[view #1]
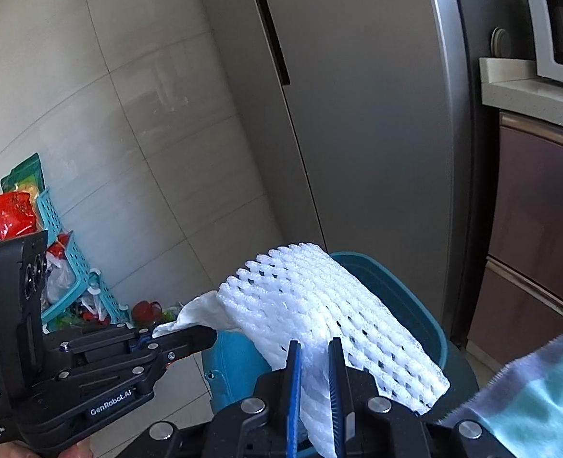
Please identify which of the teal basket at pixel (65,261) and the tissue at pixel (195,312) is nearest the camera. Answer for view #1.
the tissue
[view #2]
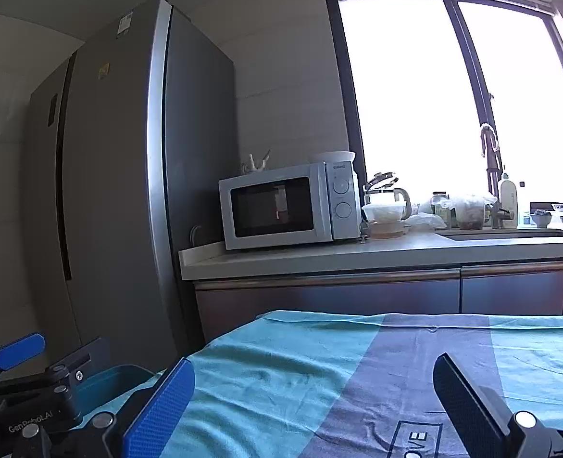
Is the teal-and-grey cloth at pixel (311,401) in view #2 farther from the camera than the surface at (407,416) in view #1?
yes
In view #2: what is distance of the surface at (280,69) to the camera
about 131.3 cm
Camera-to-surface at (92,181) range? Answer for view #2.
about 83.5 cm
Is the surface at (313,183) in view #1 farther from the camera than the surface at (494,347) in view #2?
yes
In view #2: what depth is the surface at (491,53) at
about 111.2 cm
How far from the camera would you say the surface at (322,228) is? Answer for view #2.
about 90.0 cm
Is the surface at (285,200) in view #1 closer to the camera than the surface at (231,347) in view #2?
no
